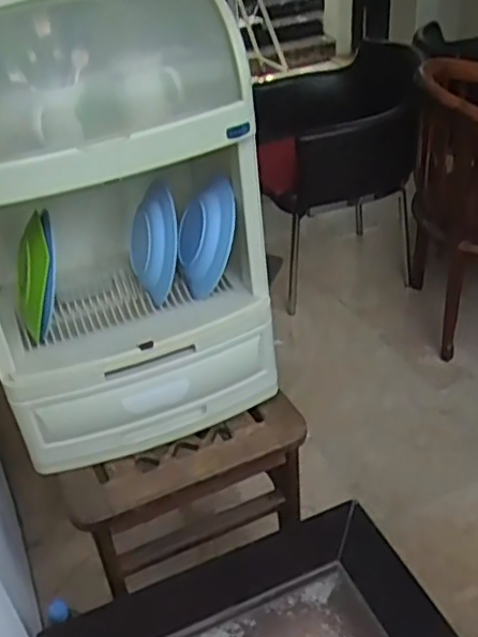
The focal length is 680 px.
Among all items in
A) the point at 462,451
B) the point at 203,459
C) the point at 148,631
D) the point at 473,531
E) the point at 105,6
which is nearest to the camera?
the point at 105,6

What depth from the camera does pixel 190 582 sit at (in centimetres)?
113.6

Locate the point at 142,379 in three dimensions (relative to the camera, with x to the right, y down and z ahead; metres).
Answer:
(-0.164, 0.103, 1.141)

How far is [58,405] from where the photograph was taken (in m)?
1.118

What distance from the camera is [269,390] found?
128.3cm

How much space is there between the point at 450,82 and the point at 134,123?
1.094m

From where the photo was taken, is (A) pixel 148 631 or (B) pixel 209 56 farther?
(A) pixel 148 631

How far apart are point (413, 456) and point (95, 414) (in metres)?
0.950

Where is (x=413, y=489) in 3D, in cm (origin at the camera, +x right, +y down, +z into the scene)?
(43.2, 42.6, 171.1)

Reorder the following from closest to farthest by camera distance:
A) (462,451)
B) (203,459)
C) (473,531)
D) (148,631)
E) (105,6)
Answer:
(105,6)
(148,631)
(203,459)
(473,531)
(462,451)

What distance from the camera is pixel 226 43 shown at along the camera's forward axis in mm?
950

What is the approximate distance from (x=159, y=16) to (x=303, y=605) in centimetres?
94.1

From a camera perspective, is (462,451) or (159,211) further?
(462,451)

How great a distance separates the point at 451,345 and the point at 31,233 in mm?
1338

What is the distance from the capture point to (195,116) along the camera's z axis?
0.937m

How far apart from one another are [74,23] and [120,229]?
1.441 feet

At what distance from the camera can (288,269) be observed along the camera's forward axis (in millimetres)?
2239

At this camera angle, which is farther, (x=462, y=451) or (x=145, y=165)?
(x=462, y=451)

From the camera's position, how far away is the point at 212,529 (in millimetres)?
1395

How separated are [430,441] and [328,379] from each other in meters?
0.321

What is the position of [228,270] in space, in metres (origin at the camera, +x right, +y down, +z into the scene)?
(-0.019, -0.086, 1.208)

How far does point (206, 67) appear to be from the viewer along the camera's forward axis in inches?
38.03

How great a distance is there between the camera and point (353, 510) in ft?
3.918
